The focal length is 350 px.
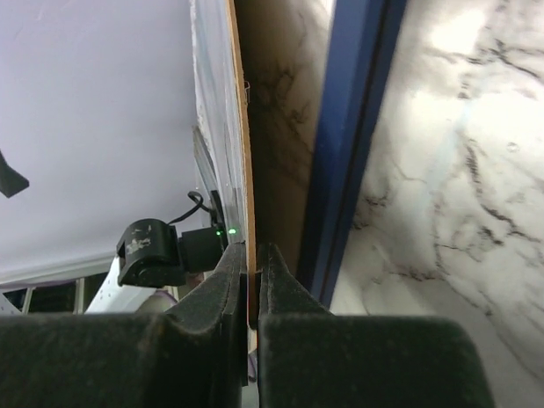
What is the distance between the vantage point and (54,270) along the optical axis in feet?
2.548

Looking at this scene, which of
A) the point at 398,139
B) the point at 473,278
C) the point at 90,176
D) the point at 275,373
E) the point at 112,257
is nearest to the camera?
the point at 275,373

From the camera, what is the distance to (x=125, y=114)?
623mm

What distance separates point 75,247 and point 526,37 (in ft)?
2.800

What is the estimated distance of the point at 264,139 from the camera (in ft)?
0.904

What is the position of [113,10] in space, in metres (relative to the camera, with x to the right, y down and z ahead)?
(-0.241, -0.295, 0.520)

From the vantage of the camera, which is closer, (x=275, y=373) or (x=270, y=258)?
(x=275, y=373)

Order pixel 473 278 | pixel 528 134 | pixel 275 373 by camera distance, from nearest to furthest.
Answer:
1. pixel 275 373
2. pixel 528 134
3. pixel 473 278

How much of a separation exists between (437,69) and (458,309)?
0.255 ft

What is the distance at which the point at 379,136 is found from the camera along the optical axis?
139 mm

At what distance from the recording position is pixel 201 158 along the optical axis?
0.647 meters

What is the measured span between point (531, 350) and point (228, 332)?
8.7 centimetres

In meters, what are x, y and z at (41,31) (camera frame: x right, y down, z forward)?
(-0.343, -0.257, 0.508)

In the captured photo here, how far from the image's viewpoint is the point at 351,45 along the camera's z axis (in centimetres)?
11.5

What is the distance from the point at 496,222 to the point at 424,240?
0.100ft

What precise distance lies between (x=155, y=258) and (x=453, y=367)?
1.419 ft

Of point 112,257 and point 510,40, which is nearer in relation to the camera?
point 510,40

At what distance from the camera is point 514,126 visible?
0.087 m

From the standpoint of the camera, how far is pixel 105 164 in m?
0.669

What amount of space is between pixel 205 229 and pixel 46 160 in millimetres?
368

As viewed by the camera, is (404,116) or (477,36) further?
(404,116)

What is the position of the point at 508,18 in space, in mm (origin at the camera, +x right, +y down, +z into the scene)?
(58, -45, 84)

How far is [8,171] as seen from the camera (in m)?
0.276
